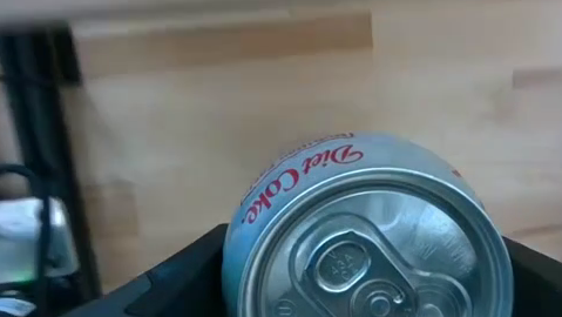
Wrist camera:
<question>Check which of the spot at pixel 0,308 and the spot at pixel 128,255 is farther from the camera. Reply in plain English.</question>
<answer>Measured from the camera, the farther of the spot at pixel 0,308 and the spot at pixel 128,255 is the spot at pixel 128,255.</answer>
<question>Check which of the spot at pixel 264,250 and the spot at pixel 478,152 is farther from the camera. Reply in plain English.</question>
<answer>Measured from the camera, the farther of the spot at pixel 264,250 and the spot at pixel 478,152 is the spot at pixel 478,152.</answer>
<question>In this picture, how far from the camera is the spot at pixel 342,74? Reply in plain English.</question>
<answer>The spot at pixel 342,74 lies at roughly 10.0 inches from the camera.</answer>
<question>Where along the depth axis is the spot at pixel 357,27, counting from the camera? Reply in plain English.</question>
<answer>The range from the camera to the spot at pixel 357,27 is 9.8 inches.</answer>
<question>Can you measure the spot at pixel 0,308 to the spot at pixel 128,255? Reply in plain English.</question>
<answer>The distance of the spot at pixel 0,308 from the spot at pixel 128,255 is about 2.9 inches.</answer>
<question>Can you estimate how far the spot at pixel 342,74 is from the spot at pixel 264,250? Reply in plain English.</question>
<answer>Going straight from the spot at pixel 264,250 to the spot at pixel 342,74 covers 7.9 inches.</answer>
